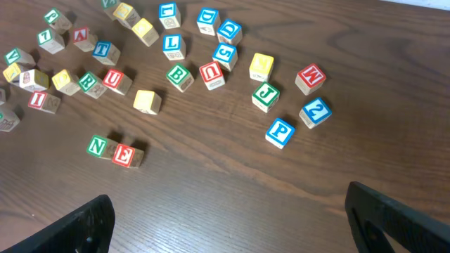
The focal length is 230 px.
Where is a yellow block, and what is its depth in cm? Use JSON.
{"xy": [263, 60], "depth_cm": 34.6}
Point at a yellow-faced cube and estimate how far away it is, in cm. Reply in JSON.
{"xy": [148, 100], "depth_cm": 36.1}
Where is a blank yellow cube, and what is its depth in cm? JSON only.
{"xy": [65, 79], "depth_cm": 39.8}
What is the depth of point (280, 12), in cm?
39.8
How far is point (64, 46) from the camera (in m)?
0.453
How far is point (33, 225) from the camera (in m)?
0.372
